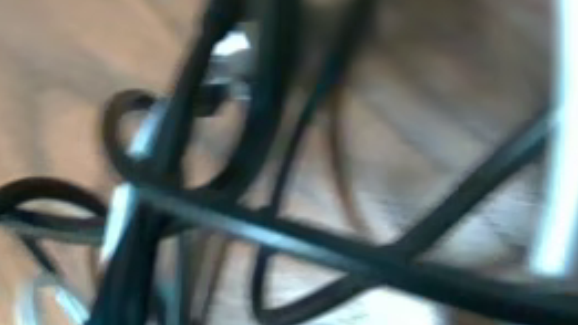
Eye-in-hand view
The surface at [413, 89] sits 5.2 in from the camera.
The scene depth at the surface at [122, 323] is 4.2 in.
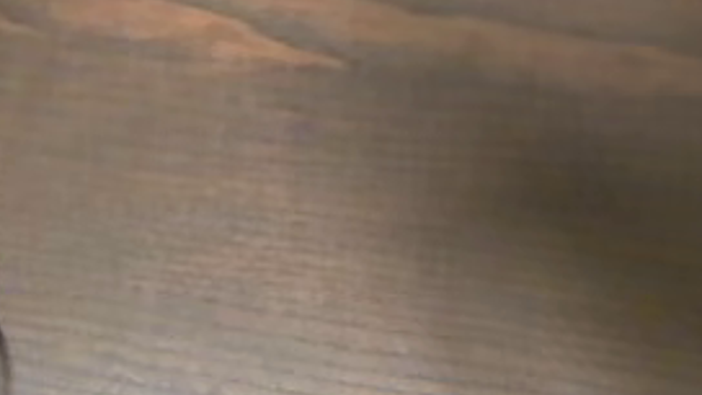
The surface at [597, 21] sits 10.0 in from the camera.
The scene depth at the surface at [458, 50] is 10.1 in.
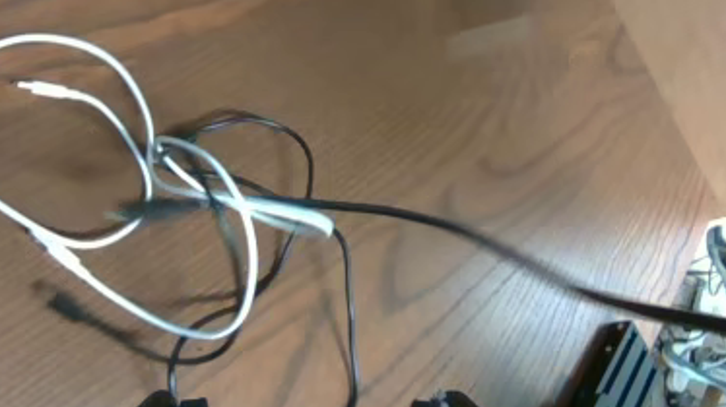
The surface at [142, 326] sits 12.3 in from the camera.
The scene depth at the surface at [461, 382] is 17.9 in.
